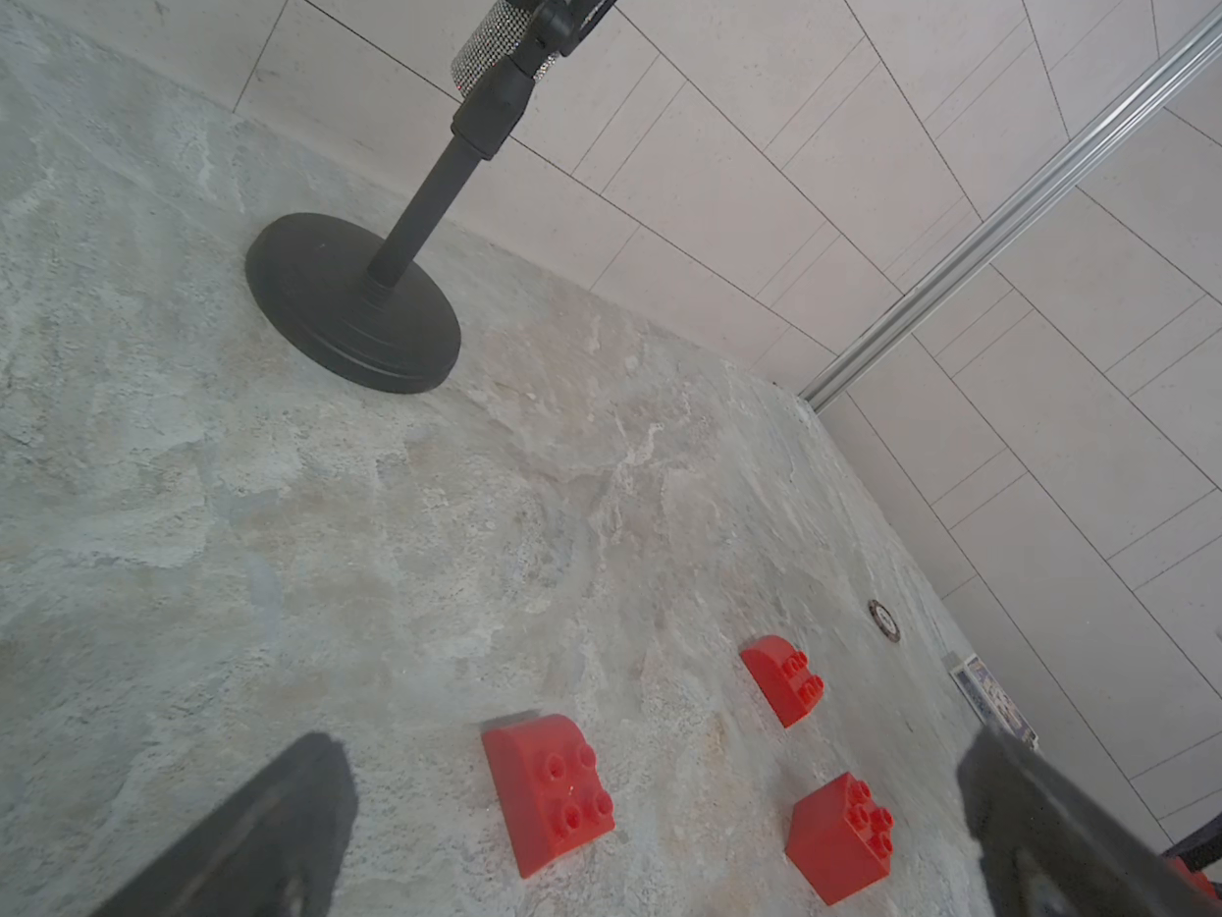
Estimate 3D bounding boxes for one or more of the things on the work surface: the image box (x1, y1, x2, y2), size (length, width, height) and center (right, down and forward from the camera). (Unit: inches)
1. red toy brick: [482, 715, 614, 878]; [1.7, 1.1, 0.7]; [-0.8, 4.1, 9.9] in

